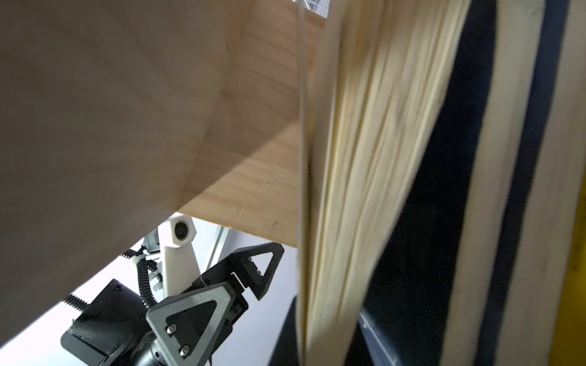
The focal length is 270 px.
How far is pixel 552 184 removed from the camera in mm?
71

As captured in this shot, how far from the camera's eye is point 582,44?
2.57 inches

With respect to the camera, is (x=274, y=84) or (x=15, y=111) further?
(x=274, y=84)

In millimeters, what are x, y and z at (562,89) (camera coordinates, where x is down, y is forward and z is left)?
(-25, 67, -77)

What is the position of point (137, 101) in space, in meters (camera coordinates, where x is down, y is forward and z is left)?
(-0.027, 0.098, 0.055)

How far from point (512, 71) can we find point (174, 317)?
289 mm

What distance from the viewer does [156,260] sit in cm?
32.0

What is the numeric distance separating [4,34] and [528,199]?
0.413ft

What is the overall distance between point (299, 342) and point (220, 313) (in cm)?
20.2

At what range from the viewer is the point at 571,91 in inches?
2.64

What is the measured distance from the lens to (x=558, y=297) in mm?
77

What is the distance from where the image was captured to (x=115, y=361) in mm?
312

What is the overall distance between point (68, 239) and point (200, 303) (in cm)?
17.6

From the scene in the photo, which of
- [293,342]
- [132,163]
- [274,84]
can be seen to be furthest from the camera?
[274,84]

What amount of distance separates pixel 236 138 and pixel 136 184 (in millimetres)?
113

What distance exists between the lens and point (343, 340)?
0.066 metres

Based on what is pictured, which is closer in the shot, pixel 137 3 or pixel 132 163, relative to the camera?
pixel 137 3

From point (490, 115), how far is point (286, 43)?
0.203 metres

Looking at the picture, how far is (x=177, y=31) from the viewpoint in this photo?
0.335 ft

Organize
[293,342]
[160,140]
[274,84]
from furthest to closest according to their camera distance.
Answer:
[274,84] → [160,140] → [293,342]

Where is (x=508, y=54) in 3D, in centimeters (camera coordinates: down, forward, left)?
(-3.4, 6.7, -6.1)

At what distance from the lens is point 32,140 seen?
0.218 ft
